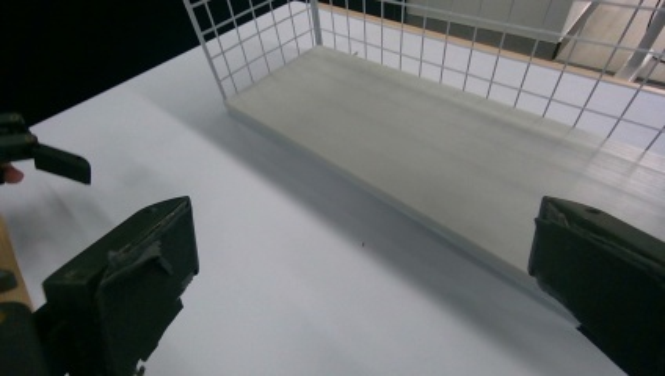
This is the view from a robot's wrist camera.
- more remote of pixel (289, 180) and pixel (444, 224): pixel (289, 180)
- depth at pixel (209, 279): 251 mm
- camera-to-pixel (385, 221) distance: 264 mm
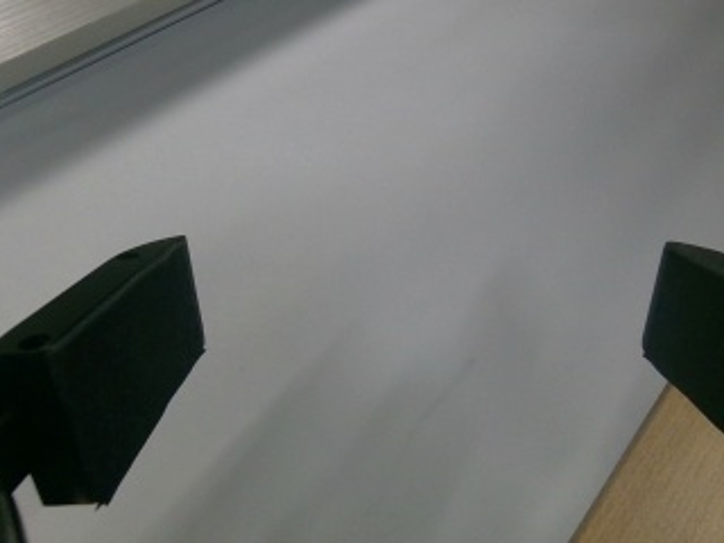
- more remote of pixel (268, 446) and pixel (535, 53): pixel (535, 53)
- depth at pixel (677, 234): 164 mm
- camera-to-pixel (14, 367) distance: 66 mm
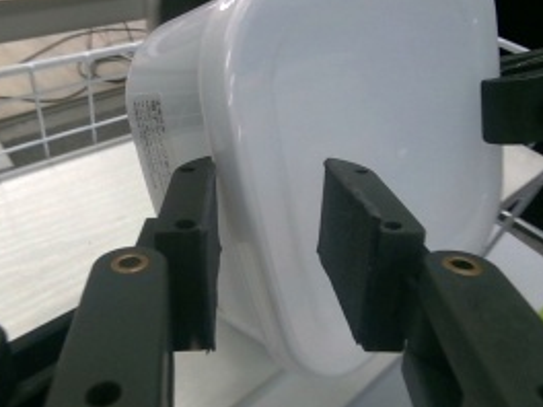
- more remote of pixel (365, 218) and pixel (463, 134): pixel (463, 134)
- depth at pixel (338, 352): 147 mm
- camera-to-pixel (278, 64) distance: 120 mm
